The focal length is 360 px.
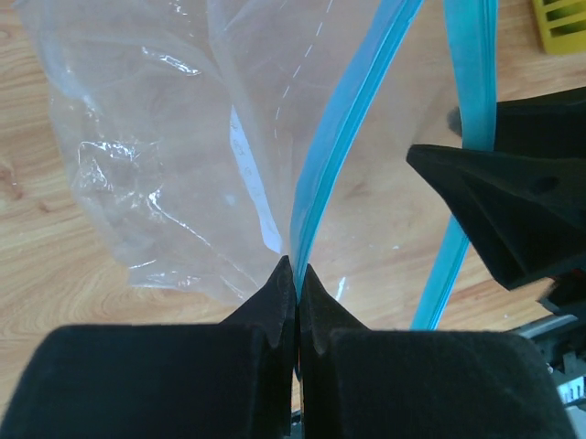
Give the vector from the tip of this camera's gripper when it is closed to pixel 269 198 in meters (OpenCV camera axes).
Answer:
(-0.024, -0.039, 0.156)

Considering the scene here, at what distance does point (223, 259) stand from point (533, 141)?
9.43 inches

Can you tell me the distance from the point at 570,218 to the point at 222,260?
25.4 centimetres

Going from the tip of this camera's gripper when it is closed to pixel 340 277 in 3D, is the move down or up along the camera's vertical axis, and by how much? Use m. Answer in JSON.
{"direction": "down", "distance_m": 0.034}

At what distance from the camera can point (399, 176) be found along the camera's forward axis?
1.110ft

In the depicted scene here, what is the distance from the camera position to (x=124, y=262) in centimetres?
29.9

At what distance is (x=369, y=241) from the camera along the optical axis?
0.34 meters

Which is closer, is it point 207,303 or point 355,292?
point 207,303

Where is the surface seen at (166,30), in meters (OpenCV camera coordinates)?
(-0.101, -0.147, 0.271)

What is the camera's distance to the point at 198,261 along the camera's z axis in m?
0.31

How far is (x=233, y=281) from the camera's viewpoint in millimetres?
317

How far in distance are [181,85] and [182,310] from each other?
0.19 metres

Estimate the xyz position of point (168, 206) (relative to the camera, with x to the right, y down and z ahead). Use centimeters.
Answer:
(-10.8, -1.4, 29.6)

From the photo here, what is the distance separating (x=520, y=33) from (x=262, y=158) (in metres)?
0.28

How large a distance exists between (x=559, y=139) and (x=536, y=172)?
0.154ft

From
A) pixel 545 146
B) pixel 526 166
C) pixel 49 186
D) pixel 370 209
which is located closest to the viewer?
pixel 526 166

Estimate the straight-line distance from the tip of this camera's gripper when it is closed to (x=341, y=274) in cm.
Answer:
20.2

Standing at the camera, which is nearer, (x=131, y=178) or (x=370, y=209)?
(x=131, y=178)

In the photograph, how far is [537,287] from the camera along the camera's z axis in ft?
1.31

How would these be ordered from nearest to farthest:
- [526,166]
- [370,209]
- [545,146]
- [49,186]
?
[526,166]
[545,146]
[49,186]
[370,209]

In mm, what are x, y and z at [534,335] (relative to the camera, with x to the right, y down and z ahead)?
(273, 130, 409)

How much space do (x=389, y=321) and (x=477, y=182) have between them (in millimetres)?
247

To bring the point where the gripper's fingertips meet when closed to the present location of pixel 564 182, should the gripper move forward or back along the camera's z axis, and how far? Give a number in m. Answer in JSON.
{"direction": "back", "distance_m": 0.041}

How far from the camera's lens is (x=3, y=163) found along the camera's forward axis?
267 mm

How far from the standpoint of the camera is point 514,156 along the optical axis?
0.13 m

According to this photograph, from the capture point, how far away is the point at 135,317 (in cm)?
30.9

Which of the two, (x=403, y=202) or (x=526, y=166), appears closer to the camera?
(x=526, y=166)
